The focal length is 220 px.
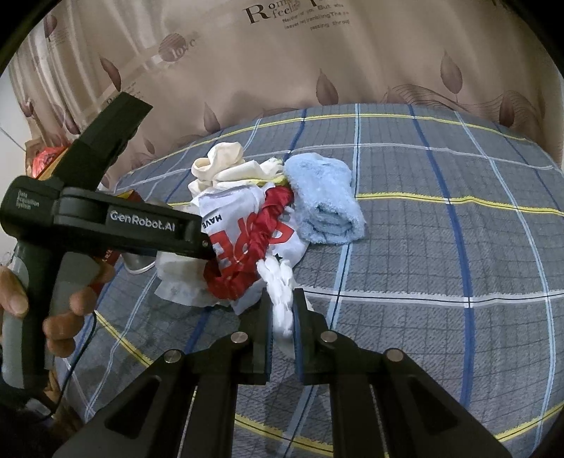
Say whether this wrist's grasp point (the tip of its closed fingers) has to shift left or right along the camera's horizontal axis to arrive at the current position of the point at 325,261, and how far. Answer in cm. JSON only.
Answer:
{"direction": "right", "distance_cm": 3.5}

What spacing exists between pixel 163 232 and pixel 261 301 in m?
0.06

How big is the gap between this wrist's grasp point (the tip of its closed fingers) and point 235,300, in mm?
36

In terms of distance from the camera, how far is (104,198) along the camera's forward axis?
0.240ft

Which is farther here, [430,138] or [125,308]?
[430,138]

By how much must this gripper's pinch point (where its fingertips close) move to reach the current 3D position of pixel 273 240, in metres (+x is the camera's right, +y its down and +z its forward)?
(-0.007, -0.035, 0.049)

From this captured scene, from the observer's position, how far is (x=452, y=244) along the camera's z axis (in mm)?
141

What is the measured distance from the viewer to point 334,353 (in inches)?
2.66

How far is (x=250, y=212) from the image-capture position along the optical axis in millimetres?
168

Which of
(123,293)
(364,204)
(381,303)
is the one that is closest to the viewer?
(381,303)

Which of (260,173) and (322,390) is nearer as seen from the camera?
(322,390)

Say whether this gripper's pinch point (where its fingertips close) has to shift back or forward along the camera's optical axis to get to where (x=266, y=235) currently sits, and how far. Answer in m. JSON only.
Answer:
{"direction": "forward", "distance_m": 0.043}

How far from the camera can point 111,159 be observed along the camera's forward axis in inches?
3.57

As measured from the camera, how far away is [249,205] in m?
0.17

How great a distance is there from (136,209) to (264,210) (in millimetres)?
110

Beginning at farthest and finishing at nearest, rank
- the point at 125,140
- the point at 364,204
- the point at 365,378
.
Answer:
the point at 364,204
the point at 125,140
the point at 365,378

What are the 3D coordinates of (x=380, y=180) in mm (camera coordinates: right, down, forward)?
(110, -65, 215)

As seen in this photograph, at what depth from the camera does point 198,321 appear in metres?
0.17

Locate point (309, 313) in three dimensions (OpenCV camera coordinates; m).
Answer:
(0.013, 0.034, 0.094)

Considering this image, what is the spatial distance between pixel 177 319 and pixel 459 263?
247mm

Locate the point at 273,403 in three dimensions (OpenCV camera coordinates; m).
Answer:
(-0.005, 0.106, 0.111)

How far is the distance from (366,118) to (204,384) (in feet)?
1.31

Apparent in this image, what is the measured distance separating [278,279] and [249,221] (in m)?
0.06

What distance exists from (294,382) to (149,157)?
778 mm

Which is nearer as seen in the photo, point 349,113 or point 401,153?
point 401,153

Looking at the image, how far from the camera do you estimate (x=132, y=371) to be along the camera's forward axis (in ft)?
0.47

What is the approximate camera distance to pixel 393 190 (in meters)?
0.20
